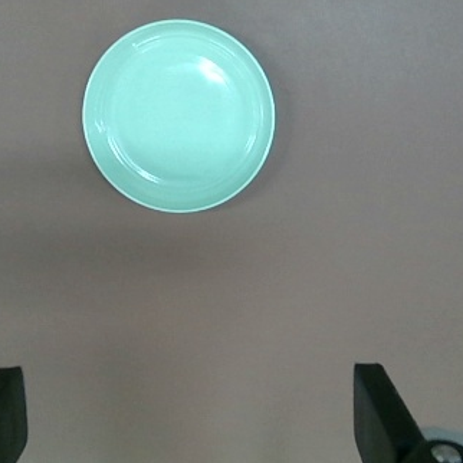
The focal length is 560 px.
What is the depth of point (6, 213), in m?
0.62
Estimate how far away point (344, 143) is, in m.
0.59
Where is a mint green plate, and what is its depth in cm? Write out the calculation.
Position in the image: (180, 101)
Opposite edges: (178, 20), (178, 212)
Span in pixels = 212 - 20 = 192 px
Real span ≈ 19.8 cm
Depth = focal length * real span / span in pixels = 560 * 19.8 / 192 = 57.8 cm
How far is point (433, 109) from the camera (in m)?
0.58
